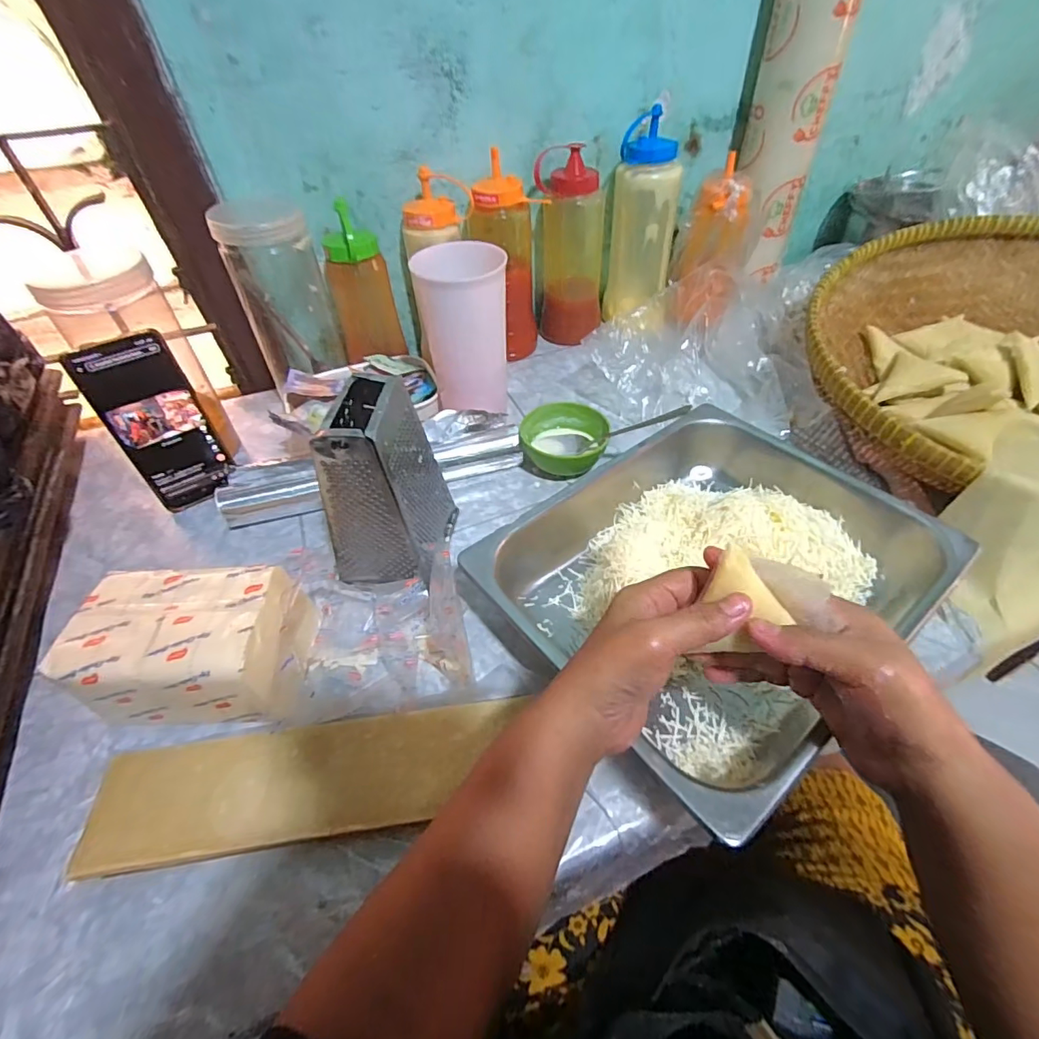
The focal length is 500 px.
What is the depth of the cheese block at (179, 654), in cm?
37.1
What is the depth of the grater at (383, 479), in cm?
41.8
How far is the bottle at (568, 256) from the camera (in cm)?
66.4
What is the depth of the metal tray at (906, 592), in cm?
41.4
